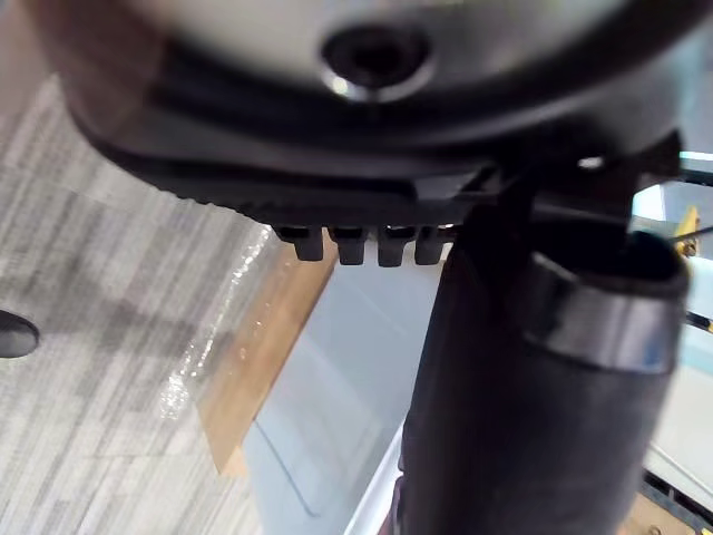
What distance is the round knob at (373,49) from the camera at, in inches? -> 1.8 in
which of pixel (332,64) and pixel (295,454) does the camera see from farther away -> pixel (295,454)
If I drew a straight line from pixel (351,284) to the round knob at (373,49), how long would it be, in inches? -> 21.6 in
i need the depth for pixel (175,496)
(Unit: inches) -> 34.2 in
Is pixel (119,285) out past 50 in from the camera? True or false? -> false
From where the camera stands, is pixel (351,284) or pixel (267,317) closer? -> pixel (351,284)
